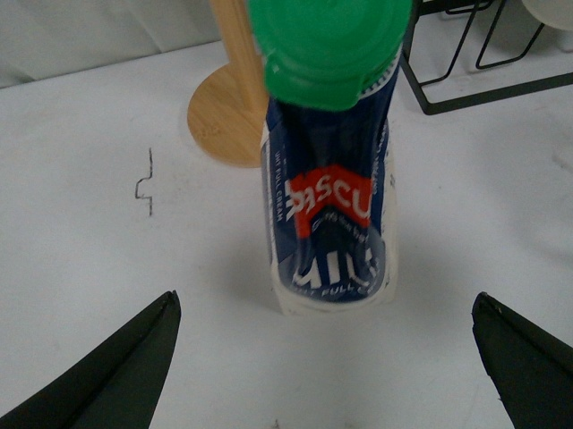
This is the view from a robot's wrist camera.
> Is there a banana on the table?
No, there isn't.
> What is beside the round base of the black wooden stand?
The stand is light brown, and a bottle is beside it.
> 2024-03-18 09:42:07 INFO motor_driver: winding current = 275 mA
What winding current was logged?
The logged winding current was 275 mA.
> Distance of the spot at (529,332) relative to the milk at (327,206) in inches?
2.2 inches
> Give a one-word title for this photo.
Tabletop
